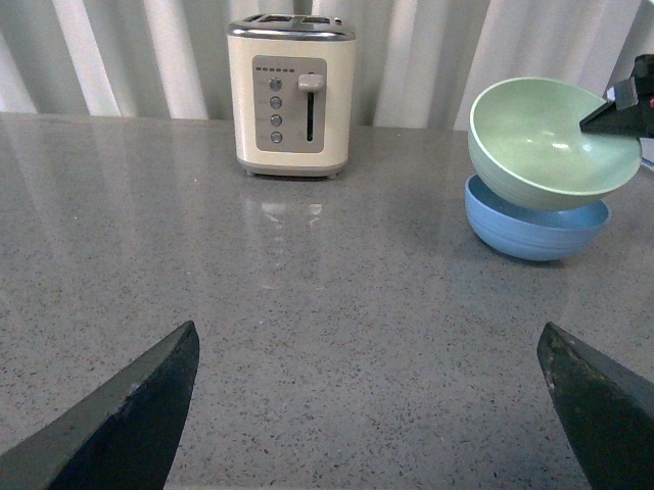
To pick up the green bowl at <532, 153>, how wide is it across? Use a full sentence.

From the image, the width of the green bowl at <532, 153> is estimated at 151 millimeters.

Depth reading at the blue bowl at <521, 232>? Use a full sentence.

The blue bowl at <521, 232> is at a depth of 359 millimeters.

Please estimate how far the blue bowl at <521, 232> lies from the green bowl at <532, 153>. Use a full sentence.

Taking depth into account, the blue bowl at <521, 232> and the green bowl at <532, 153> are 106 millimeters apart.

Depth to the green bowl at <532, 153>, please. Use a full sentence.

The distance from the camera to the green bowl at <532, 153> is 413 millimeters.

